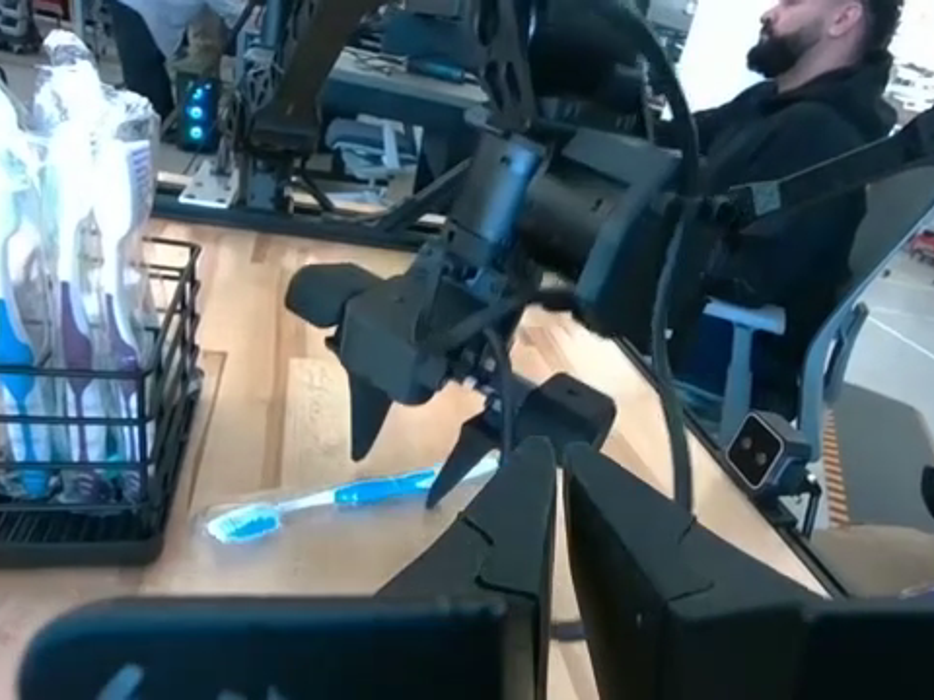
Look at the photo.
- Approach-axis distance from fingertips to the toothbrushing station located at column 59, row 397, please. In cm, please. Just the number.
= 13.0
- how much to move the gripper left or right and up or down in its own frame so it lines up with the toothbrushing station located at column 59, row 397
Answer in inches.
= left by 7.3, down by 1.8
